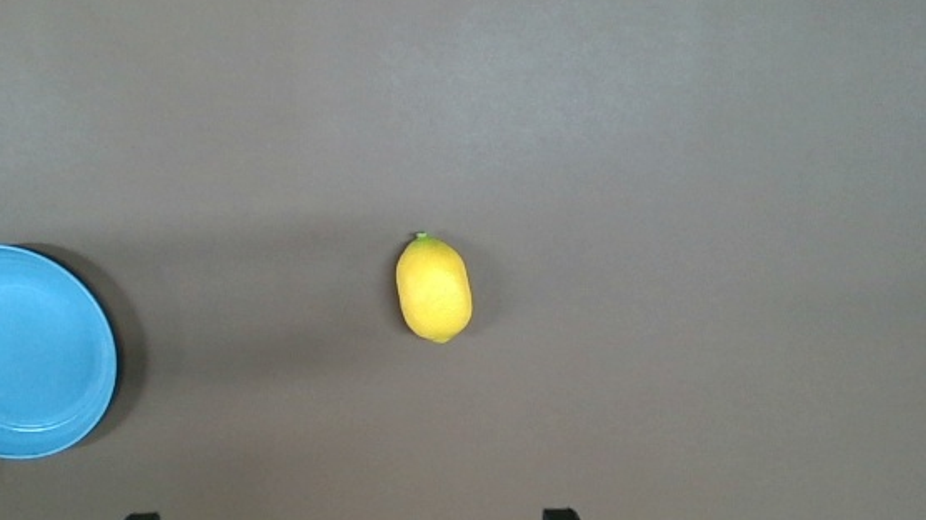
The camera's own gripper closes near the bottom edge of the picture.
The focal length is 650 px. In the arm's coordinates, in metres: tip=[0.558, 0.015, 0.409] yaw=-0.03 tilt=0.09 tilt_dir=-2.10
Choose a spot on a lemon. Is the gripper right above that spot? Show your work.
Lemon: at (432, 272)
Spot straight below the gripper: (398, 268)
Offset right in the picture ≈ 0.028 m
Offset up in the picture ≈ 0.000 m
Picture right, in the arm's axes = (cos(yaw), sin(yaw)) = (cos(-0.03), sin(-0.03)) = (1.000, -0.030)
Picture up, in the arm's axes = (-sin(yaw), cos(yaw)) = (0.030, 1.000)
Move = offset right × picture right + offset up × picture up = 0.028 × (1.000, -0.030) + 0.000 × (0.030, 1.000) = (0.028, -0.001) m
Target = tip + move = (0.558, 0.015) + (0.028, -0.001) = (0.586, 0.014) m
Distance to move = √(0.028² + (-0.001)²) = 0.028 m
Lined up (within 0.02 m)? 0.028 ≥ 0.02, so no
